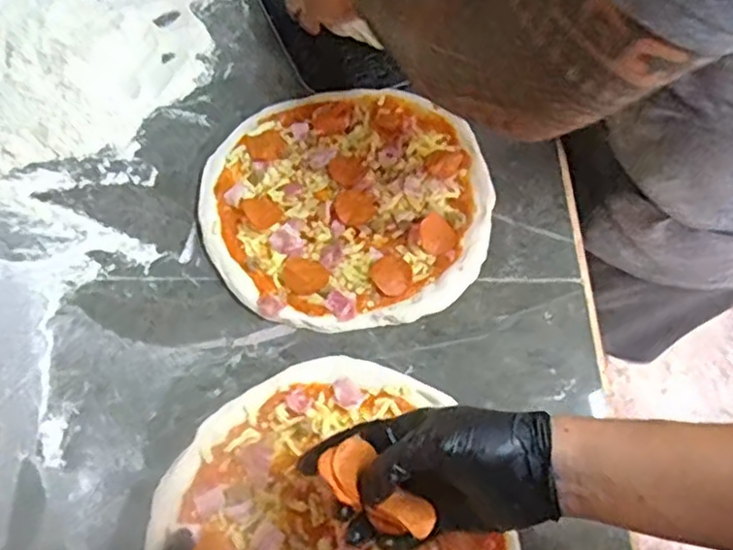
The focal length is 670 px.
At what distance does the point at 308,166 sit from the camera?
0.67m

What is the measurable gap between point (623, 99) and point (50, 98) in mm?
562

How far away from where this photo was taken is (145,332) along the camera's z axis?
599 mm

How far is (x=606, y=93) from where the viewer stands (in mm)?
433

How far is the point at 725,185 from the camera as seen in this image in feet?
1.99

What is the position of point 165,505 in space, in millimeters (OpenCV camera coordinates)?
(-154, 176, 516)

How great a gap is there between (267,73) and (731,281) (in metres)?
0.55

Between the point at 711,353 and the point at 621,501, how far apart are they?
1326 mm

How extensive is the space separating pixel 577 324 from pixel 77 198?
493mm

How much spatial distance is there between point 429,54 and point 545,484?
314 millimetres

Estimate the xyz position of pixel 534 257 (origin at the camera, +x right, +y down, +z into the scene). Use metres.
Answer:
(0.157, -0.017, 0.635)

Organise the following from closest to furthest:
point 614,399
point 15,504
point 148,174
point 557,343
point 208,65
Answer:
point 15,504 < point 557,343 < point 148,174 < point 208,65 < point 614,399

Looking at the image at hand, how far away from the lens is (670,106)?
561 mm

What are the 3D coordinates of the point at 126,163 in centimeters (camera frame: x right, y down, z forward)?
(-24.6, -11.5, 68.4)

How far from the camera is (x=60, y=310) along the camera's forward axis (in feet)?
1.98

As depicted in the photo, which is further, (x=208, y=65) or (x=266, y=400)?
(x=208, y=65)

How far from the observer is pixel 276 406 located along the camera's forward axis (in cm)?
55.5

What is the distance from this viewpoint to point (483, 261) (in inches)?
24.82

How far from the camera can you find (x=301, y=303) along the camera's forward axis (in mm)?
601

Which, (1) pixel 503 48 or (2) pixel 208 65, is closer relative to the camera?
(1) pixel 503 48

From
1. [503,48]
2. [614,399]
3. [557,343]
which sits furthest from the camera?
[614,399]

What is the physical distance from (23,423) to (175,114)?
1.125 feet
